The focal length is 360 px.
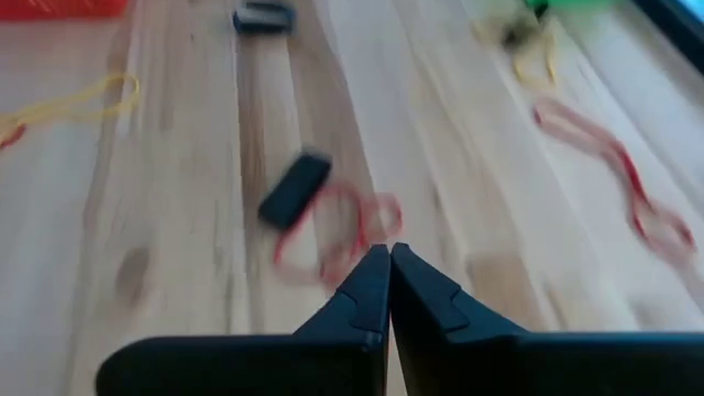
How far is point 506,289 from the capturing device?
0.707 feet

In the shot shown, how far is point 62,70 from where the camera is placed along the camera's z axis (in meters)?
0.28

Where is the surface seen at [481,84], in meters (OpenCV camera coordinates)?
(0.103, -0.096, 0.301)

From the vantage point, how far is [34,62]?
28.6 centimetres

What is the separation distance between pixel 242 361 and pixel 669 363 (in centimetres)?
4.2

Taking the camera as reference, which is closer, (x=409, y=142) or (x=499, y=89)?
(x=409, y=142)

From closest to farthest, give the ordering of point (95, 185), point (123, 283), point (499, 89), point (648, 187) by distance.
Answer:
point (123, 283) < point (95, 185) < point (648, 187) < point (499, 89)

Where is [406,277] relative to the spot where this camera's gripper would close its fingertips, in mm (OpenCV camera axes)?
(0, -1, -28)

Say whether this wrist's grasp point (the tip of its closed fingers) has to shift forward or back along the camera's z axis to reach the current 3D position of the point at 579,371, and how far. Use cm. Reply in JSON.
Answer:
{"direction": "back", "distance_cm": 7.4}

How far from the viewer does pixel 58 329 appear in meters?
0.19

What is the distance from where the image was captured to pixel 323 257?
0.22 m

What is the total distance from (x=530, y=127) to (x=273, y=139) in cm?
19.9

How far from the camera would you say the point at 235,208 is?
9.15 inches

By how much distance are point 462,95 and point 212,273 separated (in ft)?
0.76

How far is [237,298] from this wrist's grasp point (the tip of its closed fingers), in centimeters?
13.1

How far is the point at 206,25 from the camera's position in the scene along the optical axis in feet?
1.05

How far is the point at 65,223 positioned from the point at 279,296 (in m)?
0.14

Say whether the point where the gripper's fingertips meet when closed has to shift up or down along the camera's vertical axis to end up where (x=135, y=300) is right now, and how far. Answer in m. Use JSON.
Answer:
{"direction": "down", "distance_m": 0.040}

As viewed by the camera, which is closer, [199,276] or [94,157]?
[199,276]

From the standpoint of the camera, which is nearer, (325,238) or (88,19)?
(325,238)

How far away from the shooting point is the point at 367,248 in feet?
0.73

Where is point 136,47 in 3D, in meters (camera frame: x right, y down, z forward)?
(-0.189, -0.128, 0.301)

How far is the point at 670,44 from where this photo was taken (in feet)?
1.11

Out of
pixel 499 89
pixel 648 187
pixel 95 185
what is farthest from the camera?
pixel 499 89

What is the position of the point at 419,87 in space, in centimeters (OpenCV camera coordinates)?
(5.0, -9.2, 29.5)

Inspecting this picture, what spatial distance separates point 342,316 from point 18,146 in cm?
30.2

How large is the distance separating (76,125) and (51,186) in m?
0.05
